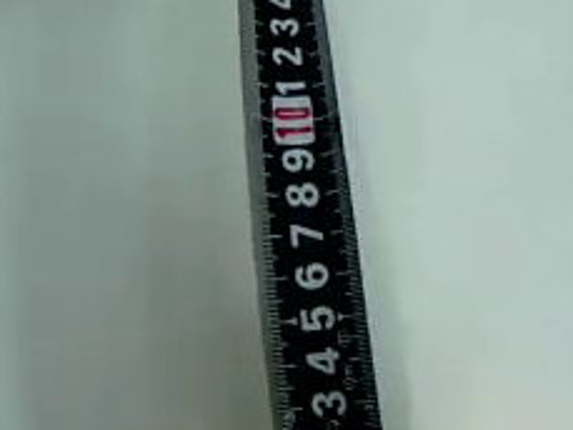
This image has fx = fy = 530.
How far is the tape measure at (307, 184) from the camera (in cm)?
12.1
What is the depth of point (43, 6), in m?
0.161
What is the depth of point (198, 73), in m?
0.148
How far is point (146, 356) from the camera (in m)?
0.130
